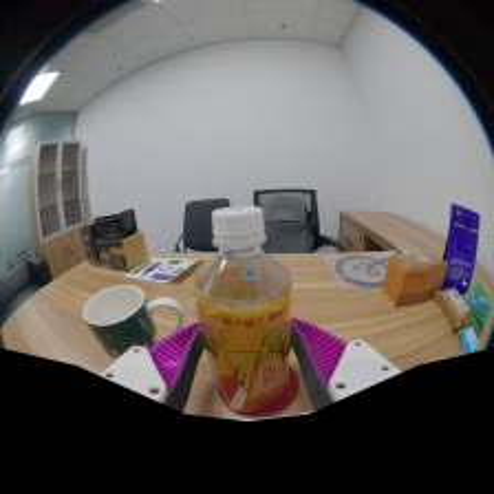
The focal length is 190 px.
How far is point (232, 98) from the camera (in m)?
1.313
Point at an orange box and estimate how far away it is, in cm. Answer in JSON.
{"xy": [402, 285], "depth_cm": 24.4}
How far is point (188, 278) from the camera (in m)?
0.432
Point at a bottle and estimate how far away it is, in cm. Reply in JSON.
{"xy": [243, 294], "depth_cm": 9.7}
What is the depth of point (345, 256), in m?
0.501
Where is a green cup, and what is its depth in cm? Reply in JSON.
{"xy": [124, 309], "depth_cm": 21.1}
